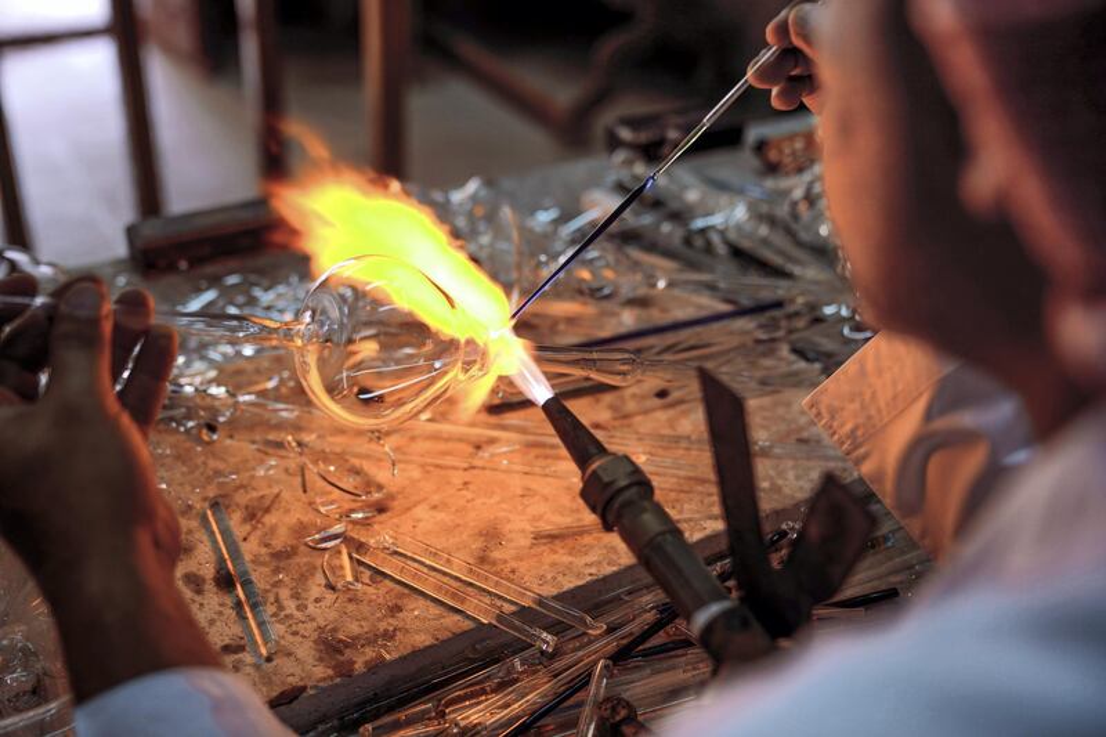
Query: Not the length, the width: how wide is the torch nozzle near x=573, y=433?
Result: 0.015 m
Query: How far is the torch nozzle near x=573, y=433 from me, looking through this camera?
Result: 0.883 m
